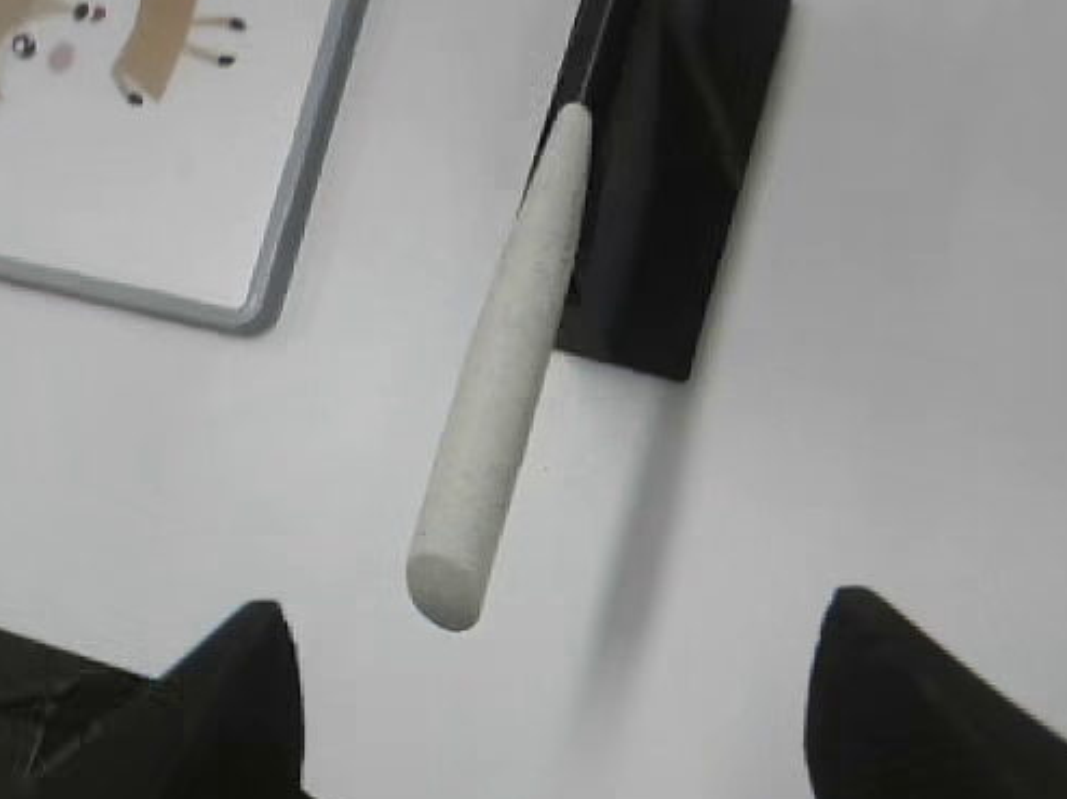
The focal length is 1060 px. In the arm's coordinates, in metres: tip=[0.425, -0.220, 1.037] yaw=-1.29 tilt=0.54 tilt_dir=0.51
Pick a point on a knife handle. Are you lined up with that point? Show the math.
Knife handle: at (502, 372)
Going straight down, the gripper lands at: (641, 599)
Offset right in the picture ≈ -0.026 m
Offset up in the picture ≈ 0.057 m
Picture right, in the arm's axes = (cos(yaw), sin(yaw)) = (cos(-1.29), sin(-1.29)) = (0.277, -0.961)
Picture up, in the arm's axes = (-sin(yaw), cos(yaw)) = (0.961, 0.277)
Move = offset right × picture right + offset up × picture up = -0.026 × (0.277, -0.961) + 0.057 × (0.961, 0.277) = (0.048, 0.041) m
Goal = tip + move = (0.425, -0.220) + (0.048, 0.041) = (0.473, -0.179) m
Distance to move = √(0.048² + 0.041²) = 0.063 m
Lined up (within 0.02 m)? 0.063 ≥ 0.02, so no
